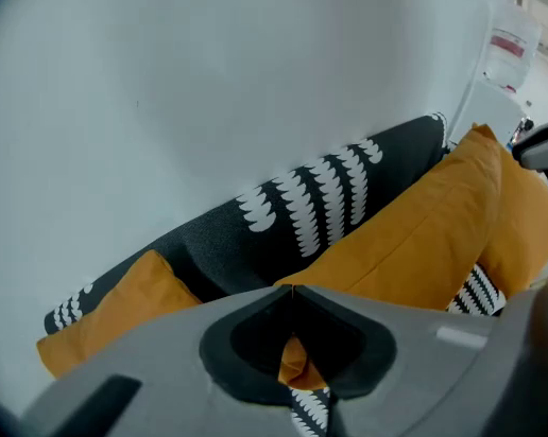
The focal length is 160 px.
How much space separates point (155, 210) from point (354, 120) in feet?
1.19

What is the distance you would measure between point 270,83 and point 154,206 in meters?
0.22

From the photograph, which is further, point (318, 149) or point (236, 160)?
point (318, 149)

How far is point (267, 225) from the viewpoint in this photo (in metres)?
0.25

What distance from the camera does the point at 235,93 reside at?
14.7 centimetres

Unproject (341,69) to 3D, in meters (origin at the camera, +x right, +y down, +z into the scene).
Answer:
(0.092, -0.215, 0.163)

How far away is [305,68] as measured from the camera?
0.492 ft

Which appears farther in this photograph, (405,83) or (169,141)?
(405,83)

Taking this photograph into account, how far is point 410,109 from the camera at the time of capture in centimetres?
28.4

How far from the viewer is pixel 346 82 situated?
181mm

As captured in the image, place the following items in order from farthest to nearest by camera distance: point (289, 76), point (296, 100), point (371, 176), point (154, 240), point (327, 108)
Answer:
point (371, 176) > point (154, 240) > point (327, 108) > point (296, 100) > point (289, 76)

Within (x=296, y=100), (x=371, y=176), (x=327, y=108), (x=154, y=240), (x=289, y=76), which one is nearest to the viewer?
(x=289, y=76)

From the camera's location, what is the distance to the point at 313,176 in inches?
10.10

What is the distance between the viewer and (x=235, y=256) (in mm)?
252

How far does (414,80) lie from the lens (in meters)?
0.21

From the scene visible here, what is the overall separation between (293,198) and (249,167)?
84mm

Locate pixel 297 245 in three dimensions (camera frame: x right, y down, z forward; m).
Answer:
(0.044, 0.051, 0.295)

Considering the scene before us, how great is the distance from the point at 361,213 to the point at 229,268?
0.30 m

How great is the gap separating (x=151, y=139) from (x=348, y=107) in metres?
0.29

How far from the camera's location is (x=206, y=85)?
0.13m

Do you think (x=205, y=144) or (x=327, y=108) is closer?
(x=205, y=144)

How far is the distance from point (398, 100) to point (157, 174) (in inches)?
18.99

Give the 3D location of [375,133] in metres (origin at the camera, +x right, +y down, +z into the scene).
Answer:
(0.229, -0.196, 0.293)
